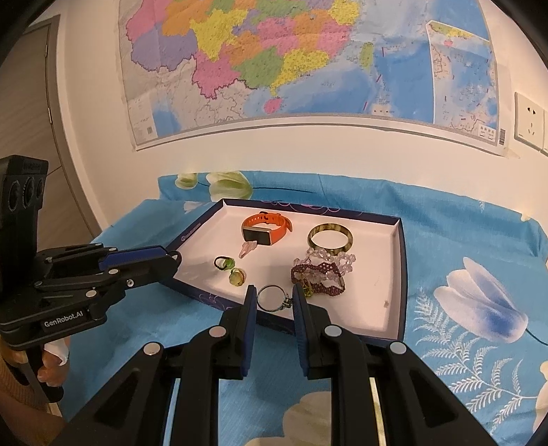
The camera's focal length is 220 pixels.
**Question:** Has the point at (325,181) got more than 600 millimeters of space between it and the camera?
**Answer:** no

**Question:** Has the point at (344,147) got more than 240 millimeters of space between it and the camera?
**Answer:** yes

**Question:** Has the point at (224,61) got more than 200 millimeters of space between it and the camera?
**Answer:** yes

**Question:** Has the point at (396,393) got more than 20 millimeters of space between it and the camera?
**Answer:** yes

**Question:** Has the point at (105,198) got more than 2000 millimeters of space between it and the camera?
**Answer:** no

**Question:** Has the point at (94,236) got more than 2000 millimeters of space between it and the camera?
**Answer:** no

